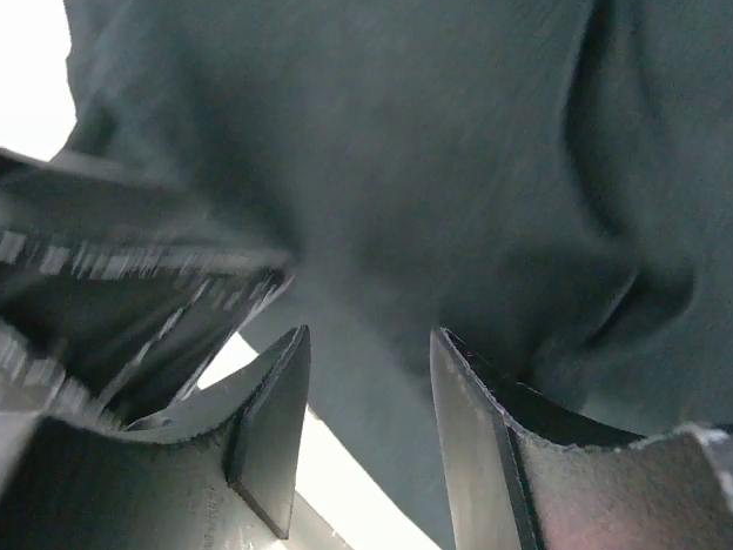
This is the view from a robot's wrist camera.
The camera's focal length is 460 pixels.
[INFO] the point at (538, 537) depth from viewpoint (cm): 6.1
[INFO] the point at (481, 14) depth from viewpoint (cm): 11.4
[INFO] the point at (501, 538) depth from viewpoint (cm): 7.1
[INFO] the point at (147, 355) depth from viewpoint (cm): 13.7
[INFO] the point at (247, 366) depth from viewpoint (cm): 10.9
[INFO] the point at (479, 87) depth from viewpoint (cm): 12.2
